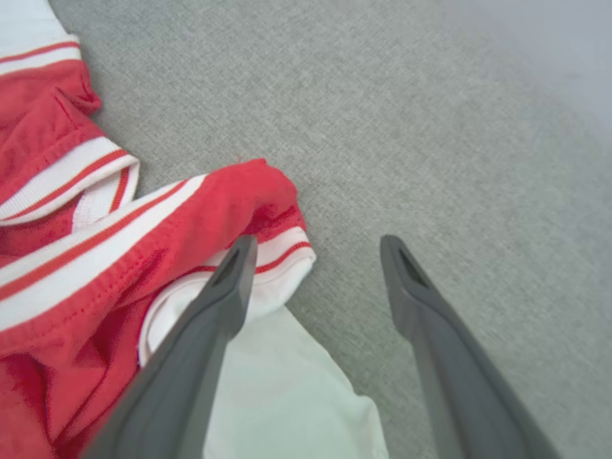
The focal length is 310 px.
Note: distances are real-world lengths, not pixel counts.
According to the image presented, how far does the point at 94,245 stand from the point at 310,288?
8.2 cm

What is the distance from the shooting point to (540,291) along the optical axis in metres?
0.155

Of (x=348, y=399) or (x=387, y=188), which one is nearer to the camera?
(x=348, y=399)

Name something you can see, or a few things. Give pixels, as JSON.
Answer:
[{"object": "white sleeve", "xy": [264, 382]}]

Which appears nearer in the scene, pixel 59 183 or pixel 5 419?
pixel 5 419

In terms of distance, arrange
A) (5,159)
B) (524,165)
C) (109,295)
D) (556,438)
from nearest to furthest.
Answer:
1. (109,295)
2. (5,159)
3. (556,438)
4. (524,165)

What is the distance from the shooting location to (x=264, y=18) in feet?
0.536

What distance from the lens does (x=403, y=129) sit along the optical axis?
16.1 centimetres

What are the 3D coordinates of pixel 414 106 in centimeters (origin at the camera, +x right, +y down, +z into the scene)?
(5.9, -6.7, 16.6)

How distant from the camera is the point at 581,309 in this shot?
158mm

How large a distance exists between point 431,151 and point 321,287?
0.305ft

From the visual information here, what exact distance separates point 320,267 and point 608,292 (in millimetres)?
165

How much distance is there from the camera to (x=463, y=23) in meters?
0.192

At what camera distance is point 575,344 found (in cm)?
15.3

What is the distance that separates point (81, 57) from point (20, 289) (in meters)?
0.117

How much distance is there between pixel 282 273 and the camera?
125 millimetres

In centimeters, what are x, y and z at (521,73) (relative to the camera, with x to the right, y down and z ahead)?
(14.0, -10.1, 19.2)

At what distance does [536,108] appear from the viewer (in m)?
0.186
